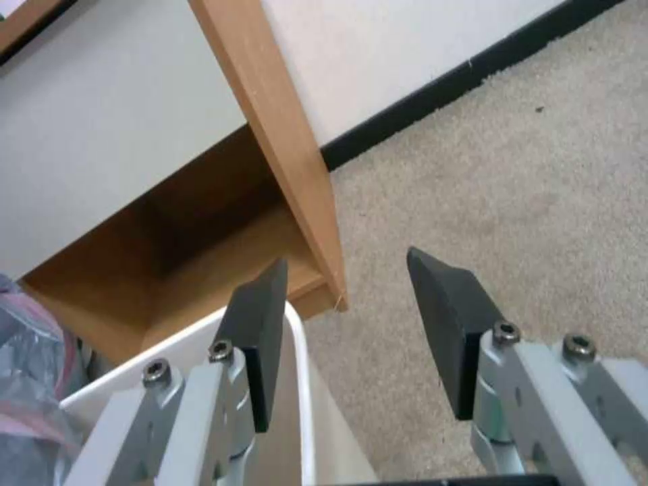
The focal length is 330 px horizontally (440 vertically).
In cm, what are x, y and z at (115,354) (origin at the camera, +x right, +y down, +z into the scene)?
(-36.8, 14.3, 56.5)

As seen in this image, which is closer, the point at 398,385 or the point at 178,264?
the point at 398,385

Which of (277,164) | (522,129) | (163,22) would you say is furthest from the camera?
(522,129)

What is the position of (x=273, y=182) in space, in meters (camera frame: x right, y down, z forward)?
(-0.123, -0.110, 0.765)

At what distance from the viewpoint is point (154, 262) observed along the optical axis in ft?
2.399

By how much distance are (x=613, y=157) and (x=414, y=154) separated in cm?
32.1

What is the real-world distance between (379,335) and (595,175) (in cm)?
37.5

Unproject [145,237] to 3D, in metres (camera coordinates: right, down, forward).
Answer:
(-0.405, -0.013, 0.728)

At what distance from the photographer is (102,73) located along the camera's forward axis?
33.9cm

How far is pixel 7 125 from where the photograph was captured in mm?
349

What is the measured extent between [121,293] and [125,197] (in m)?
0.274

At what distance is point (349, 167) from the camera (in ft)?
2.480

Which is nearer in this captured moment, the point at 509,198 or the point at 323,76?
the point at 509,198

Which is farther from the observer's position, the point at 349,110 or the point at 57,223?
the point at 349,110

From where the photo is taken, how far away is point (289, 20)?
2.056 ft

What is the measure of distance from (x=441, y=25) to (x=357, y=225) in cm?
35.0

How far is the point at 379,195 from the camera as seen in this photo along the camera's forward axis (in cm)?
66.5

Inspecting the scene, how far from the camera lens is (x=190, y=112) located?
37.0cm

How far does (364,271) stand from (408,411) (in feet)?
0.667

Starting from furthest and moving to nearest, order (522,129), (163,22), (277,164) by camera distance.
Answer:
1. (522,129)
2. (277,164)
3. (163,22)

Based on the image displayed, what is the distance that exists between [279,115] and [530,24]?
55.8 cm

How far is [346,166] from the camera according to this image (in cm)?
75.9

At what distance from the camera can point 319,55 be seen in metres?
0.661
